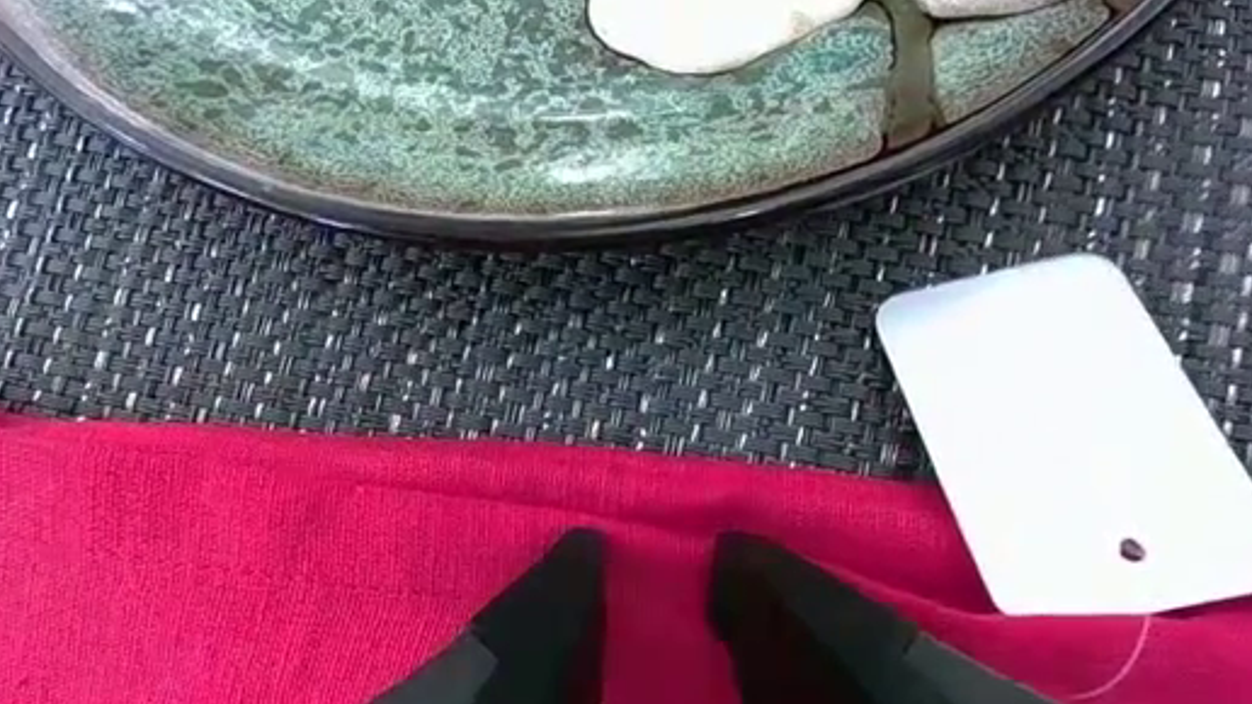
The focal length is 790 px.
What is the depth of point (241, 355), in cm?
11.6
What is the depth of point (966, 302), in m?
0.109
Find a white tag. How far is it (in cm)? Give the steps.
Position in the image: (1085, 430)
Opposite edges: (1011, 267), (1157, 611)
Apparent size = sqrt((1157 - 1011)**2 + (611 - 267)**2) = 374 px
Actual size ~ 4.9 cm
Distance = focal length * actual size / apparent size = 790 * 4.9 / 374 = 10.4 cm
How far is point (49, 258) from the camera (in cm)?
11.9
